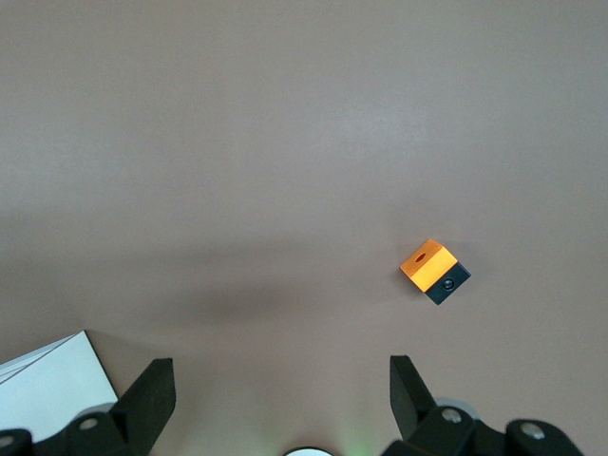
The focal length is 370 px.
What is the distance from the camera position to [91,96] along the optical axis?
2.024 ft

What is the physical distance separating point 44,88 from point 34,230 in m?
0.247

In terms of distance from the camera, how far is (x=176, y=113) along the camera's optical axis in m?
0.616

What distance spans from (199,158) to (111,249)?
23.1 cm

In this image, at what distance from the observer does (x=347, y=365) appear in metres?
0.675

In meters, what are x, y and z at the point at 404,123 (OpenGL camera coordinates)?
(0.162, 0.174, -0.605)

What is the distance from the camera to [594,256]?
0.627 metres

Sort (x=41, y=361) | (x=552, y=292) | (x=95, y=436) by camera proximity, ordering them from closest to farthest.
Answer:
(x=95, y=436) → (x=41, y=361) → (x=552, y=292)

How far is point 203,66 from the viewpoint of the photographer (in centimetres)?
60.3

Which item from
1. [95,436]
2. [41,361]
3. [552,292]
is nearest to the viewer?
[95,436]

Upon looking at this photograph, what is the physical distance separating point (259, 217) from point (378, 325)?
287mm

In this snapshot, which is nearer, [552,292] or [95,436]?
[95,436]

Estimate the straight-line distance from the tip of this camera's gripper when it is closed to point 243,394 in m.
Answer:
0.594

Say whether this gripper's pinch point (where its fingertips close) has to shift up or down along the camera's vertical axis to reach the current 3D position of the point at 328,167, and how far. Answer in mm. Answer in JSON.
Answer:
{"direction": "up", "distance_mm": 164}

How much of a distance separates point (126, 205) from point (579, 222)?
78.0cm

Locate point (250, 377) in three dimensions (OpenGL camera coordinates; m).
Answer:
(-0.104, -0.277, -0.685)

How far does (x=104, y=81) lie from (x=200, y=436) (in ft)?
2.205

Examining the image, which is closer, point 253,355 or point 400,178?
point 400,178

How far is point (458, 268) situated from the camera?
56.3 cm

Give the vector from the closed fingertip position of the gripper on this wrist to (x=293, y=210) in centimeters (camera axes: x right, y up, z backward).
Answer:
(-1.2, 9.3, -47.0)

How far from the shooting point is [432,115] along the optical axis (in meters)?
0.602

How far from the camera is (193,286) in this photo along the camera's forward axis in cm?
66.1

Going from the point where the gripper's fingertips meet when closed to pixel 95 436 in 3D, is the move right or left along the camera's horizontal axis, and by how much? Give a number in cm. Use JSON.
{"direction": "left", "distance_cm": 4.6}

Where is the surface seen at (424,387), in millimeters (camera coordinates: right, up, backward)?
(40, -53, -123)

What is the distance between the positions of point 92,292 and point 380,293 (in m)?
0.523

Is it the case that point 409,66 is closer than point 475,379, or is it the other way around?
point 409,66

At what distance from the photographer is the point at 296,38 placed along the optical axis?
0.590 metres
